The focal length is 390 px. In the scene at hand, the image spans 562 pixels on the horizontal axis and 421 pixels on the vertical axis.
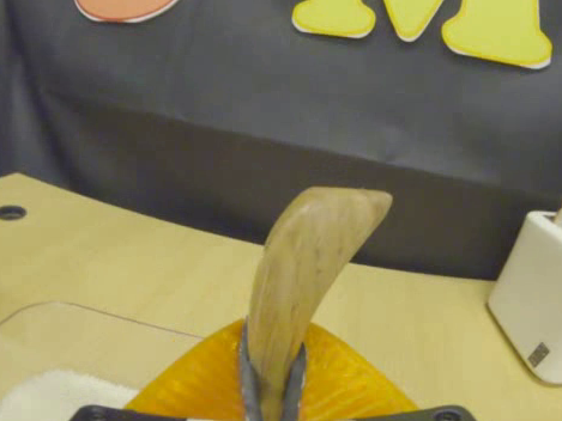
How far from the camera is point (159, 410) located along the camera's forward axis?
85mm

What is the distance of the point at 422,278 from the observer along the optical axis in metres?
0.520

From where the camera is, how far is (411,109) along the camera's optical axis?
1.534 ft

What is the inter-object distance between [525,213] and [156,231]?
20.44 inches

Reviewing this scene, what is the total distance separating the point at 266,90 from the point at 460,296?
1.374ft

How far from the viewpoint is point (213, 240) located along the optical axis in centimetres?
55.3

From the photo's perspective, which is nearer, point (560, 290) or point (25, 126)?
point (560, 290)

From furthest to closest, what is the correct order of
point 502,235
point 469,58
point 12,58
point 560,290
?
point 12,58
point 502,235
point 469,58
point 560,290

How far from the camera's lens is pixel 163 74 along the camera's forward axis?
0.573 meters

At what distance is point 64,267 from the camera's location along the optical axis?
0.409 m

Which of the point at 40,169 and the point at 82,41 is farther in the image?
the point at 40,169

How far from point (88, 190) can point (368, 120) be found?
1.765ft

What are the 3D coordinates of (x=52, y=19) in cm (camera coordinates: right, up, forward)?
(-47.5, 44.0, 62.5)

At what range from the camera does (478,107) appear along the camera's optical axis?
0.434 meters

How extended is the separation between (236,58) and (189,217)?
296 millimetres

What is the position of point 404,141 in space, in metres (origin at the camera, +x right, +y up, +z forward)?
(0.160, 0.099, 0.483)

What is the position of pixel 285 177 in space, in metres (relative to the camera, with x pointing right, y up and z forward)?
(0.008, 0.053, 0.554)

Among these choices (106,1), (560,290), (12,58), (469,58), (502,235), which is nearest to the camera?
(560,290)

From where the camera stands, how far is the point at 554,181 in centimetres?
42.8

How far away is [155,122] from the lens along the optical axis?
597 mm

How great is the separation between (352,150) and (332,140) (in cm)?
3.1

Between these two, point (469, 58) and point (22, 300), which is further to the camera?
point (469, 58)

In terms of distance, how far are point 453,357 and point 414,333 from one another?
57mm
